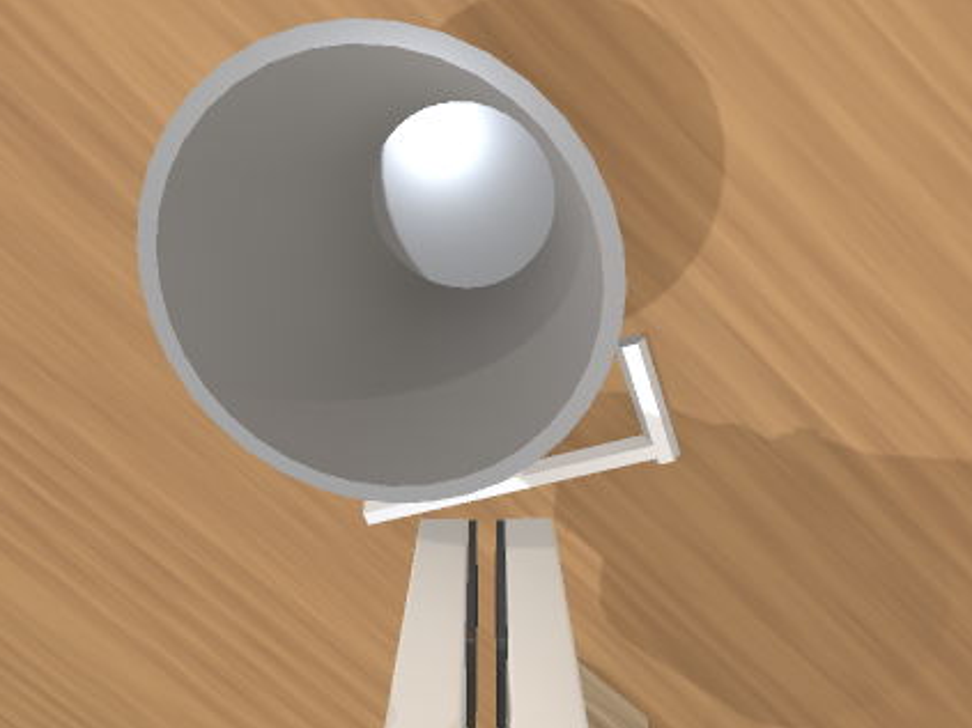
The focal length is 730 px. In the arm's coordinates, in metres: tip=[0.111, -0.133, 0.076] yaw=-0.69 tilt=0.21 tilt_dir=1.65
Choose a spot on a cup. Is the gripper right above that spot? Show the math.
Cup: pixel (380, 260)
Where the gripper would land: (518, 420)
Offset right in the picture ≈ -0.032 m
Offset up in the picture ≈ 0.045 m
Picture right, in the arm's axes = (cos(yaw), sin(yaw)) = (cos(-0.69), sin(-0.69)) = (0.771, -0.637)
Picture up, in the arm's axes = (-sin(yaw), cos(yaw)) = (0.637, 0.771)
Move = offset right × picture right + offset up × picture up = -0.032 × (0.771, -0.637) + 0.045 × (0.637, 0.771) = (0.004, 0.055) m
Target = tip + move = (0.111, -0.133) + (0.004, 0.055) = (0.115, -0.078) m
Distance to move = √(0.004² + 0.055²) = 0.055 m
Lined up (within 0.02 m)? 0.055 ≥ 0.02, so no
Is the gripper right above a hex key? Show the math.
Hex key: pixel (584, 460)
Where the gripper would land: (518, 420)
Offset right in the picture ≈ 0.017 m
Offset up in the picture ≈ -0.007 m
Picture right, in the arm's axes = (cos(yaw), sin(yaw)) = (cos(-0.69), sin(-0.69)) = (0.771, -0.637)
Picture up, in the arm's axes = (-sin(yaw), cos(yaw)) = (0.637, 0.771)
Move = offset right × picture right + offset up × picture up = 0.017 × (0.771, -0.637) + (-0.007) × (0.637, 0.771) = (0.009, -0.016) m
Target = tip + move = (0.111, -0.133) + (0.009, -0.016) = (0.120, -0.149) m
Distance to move = √(0.009² + (-0.016)²) = 0.018 m
Lined up (within 0.02 m)? 0.018 < 0.02, so yes
